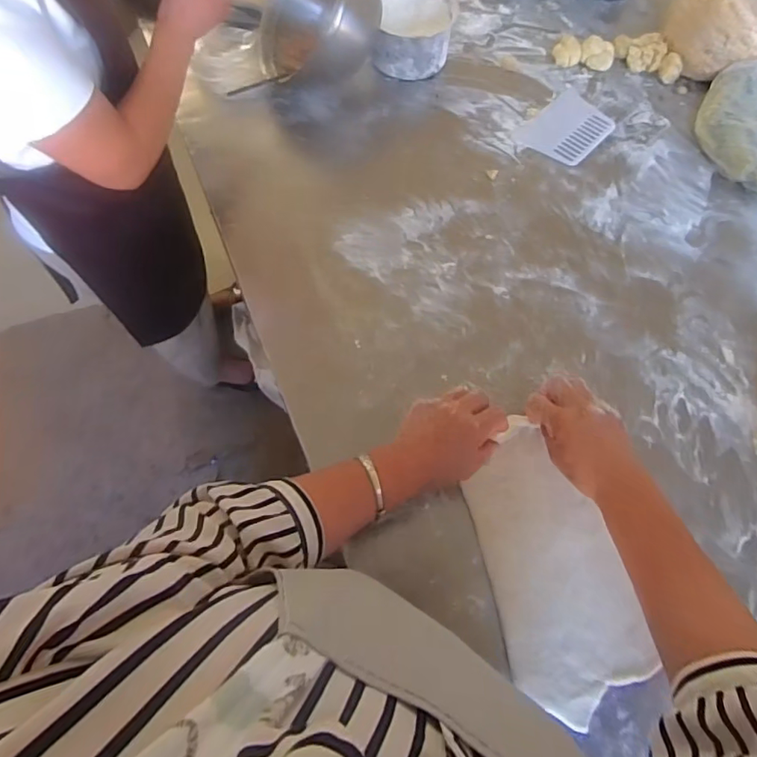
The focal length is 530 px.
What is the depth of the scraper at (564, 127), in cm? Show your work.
Edge pixels: (519, 146), (575, 91)
Actual span ≈ 13.0 cm
Span in the image = √((575 − 519)² + (146 − 91)²) = 78 px
Distance = focal length × actual span / span in the image = 530 × 13.0 / 78 = 88.3 cm
